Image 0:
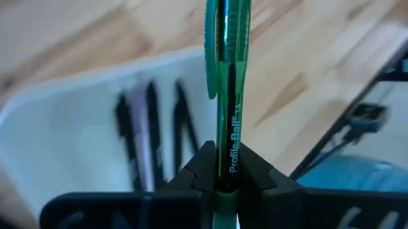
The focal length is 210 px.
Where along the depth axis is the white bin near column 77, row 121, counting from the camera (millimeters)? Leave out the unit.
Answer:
176
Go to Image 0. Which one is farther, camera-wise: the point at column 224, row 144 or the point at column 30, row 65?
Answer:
point at column 30, row 65
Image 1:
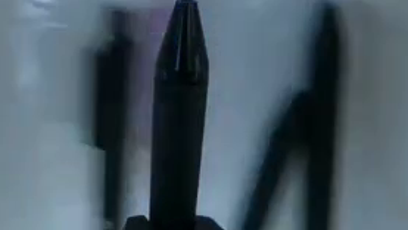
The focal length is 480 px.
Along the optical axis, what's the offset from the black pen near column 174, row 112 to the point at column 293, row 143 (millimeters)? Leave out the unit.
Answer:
63
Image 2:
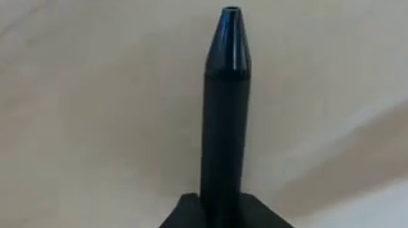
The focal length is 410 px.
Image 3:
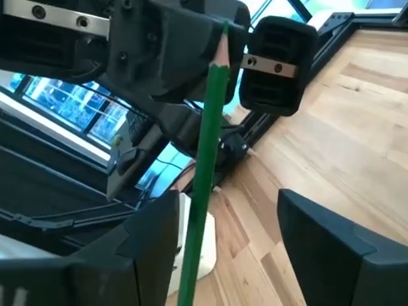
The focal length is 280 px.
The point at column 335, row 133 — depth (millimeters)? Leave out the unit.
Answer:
425
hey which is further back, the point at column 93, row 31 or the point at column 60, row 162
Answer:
point at column 60, row 162
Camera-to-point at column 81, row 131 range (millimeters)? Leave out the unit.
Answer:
3397
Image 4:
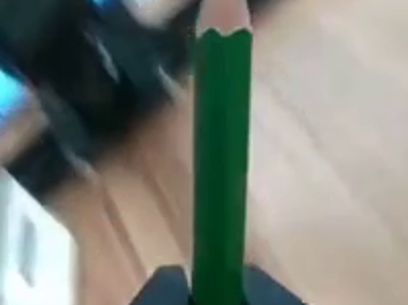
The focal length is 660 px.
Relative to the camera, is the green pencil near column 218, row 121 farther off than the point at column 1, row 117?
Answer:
No
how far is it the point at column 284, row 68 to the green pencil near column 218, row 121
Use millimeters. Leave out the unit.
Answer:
449
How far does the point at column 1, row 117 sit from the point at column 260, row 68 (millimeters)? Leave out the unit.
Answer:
334
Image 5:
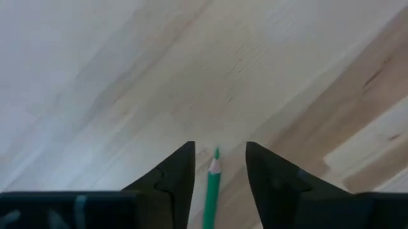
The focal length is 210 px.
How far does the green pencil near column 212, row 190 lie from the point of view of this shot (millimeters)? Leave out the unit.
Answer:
131
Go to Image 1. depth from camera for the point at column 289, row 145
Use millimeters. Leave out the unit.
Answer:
158
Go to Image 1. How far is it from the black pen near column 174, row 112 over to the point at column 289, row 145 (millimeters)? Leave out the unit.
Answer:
72
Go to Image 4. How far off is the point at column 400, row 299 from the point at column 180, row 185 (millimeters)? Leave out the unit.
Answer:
200
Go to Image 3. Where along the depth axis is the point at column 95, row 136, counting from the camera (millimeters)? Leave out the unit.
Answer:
3428
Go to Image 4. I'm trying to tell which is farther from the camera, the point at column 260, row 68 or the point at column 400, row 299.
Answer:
point at column 260, row 68
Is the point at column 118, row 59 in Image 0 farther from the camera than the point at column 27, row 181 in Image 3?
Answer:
No
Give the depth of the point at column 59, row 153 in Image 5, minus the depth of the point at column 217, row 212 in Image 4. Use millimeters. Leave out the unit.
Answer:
36
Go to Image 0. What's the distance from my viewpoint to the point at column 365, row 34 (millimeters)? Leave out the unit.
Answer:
367
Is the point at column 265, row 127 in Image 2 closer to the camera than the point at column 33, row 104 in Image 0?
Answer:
Yes
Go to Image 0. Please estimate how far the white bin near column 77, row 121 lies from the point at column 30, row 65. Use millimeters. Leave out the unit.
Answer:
53
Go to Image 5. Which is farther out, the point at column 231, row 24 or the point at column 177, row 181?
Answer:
point at column 231, row 24
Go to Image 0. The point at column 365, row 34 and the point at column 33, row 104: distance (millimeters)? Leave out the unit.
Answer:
489
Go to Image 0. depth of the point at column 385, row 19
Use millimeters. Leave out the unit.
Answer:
392
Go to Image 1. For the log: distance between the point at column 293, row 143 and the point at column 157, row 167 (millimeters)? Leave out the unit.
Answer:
69
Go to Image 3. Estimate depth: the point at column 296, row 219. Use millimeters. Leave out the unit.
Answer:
88
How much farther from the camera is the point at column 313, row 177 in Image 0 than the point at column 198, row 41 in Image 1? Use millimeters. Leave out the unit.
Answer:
275
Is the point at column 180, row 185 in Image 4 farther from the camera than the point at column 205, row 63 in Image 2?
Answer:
Yes
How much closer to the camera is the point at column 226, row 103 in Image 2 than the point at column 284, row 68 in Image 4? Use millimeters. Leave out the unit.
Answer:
430
